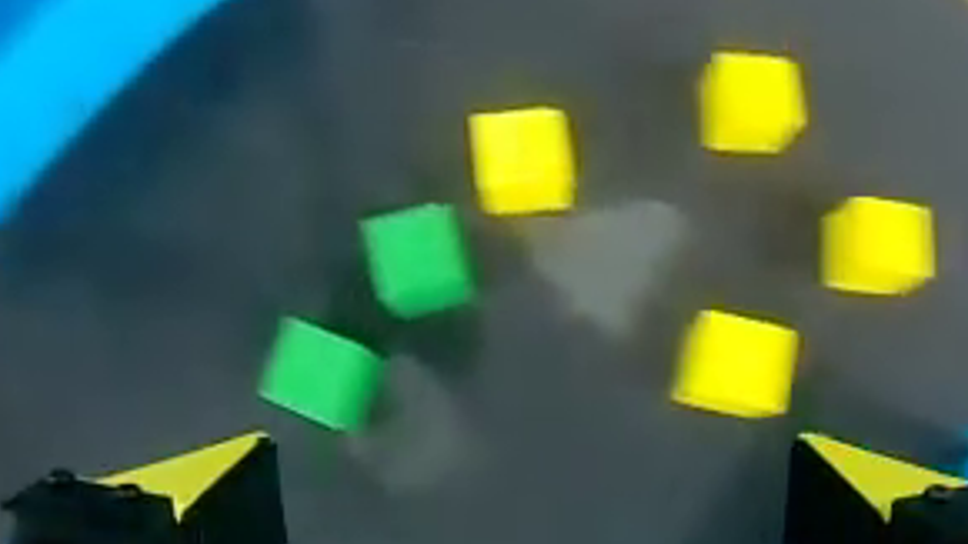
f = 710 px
(1) 80 millimetres of clearance, enough for the green cube near <415, 248>? Return a boolean.
Solution: true
(2) Quick check: how far is the yellow cube near <732, 365> from the green cube near <415, 248>?
Solution: 115 millimetres
(3) Tell me the distance from the viewpoint to the yellow cube near <732, 365>.
Solution: 228 millimetres
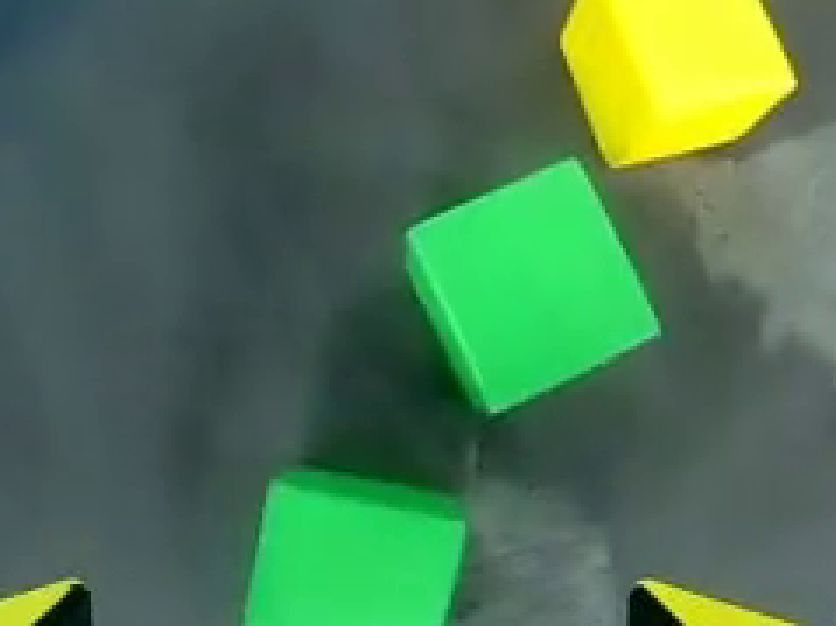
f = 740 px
(4) Quick check: how far is the yellow cube near <669, 43> from the green cube near <522, 274>?
Solution: 46 millimetres
(5) Tell me the distance from the viewpoint to the yellow cube near <669, 43>.
Solution: 106 millimetres
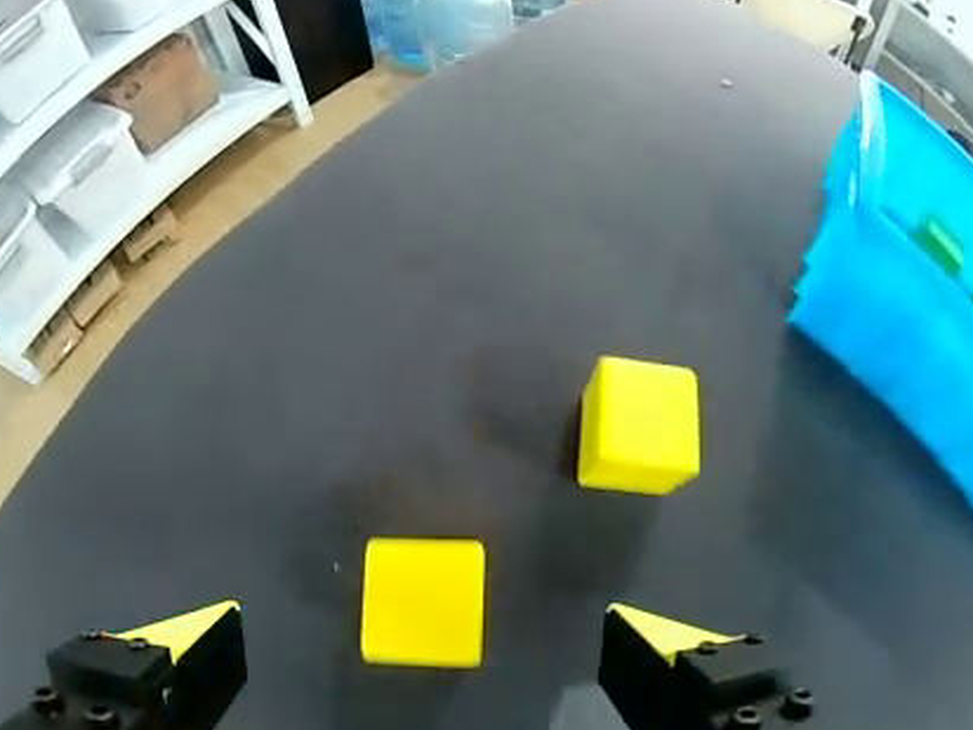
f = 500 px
(6) Tell me the distance from the viewpoint to the yellow cube near <422, 585>.
Solution: 117 millimetres
